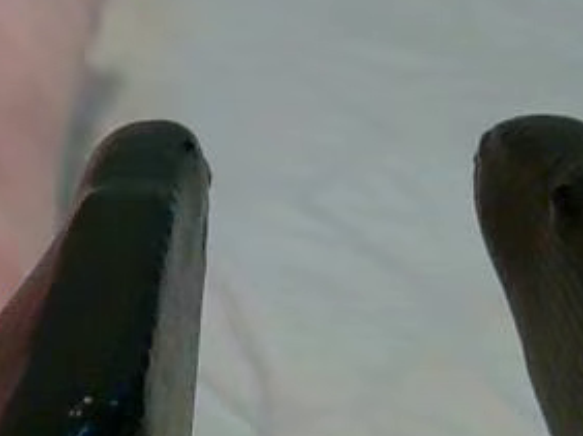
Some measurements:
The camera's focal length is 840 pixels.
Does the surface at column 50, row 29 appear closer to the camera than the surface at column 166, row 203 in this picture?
No
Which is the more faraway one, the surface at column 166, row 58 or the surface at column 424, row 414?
The surface at column 166, row 58
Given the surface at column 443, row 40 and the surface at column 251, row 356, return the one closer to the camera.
The surface at column 251, row 356
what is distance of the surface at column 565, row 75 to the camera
535 millimeters
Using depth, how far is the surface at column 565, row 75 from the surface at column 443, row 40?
81 millimeters
